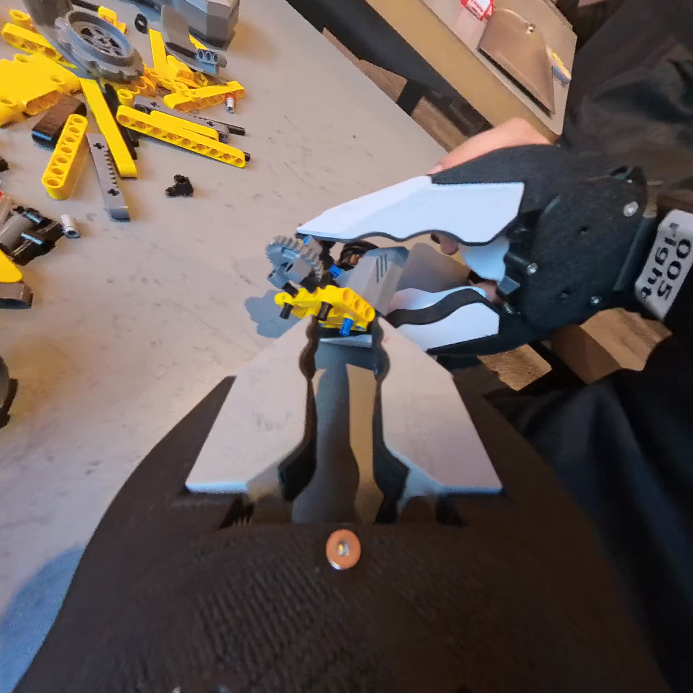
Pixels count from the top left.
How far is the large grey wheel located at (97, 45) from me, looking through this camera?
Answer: 16.8 cm
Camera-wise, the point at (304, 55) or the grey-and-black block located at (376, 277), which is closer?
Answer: the grey-and-black block located at (376, 277)
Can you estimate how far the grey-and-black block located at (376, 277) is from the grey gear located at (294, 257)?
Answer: 4.0 cm
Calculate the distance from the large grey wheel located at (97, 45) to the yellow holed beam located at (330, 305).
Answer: 20.9 cm
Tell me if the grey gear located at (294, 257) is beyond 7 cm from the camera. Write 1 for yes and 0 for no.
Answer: 1
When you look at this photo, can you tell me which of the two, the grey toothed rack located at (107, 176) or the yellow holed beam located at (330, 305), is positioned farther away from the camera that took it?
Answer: the grey toothed rack
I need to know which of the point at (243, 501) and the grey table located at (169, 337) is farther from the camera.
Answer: the grey table located at (169, 337)
